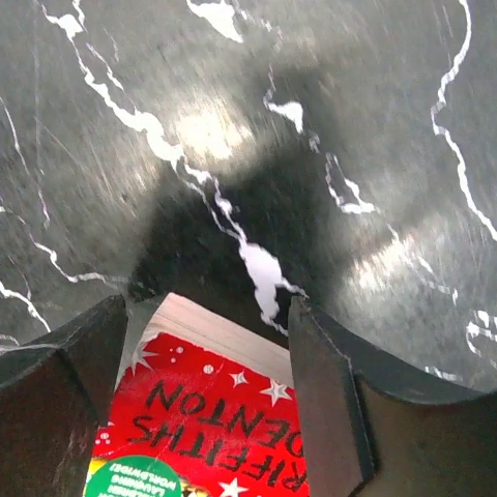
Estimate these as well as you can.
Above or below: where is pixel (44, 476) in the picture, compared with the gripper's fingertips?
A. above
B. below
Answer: B
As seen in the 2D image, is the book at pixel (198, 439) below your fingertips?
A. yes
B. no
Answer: A
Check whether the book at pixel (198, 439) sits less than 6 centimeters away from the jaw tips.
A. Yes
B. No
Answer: A
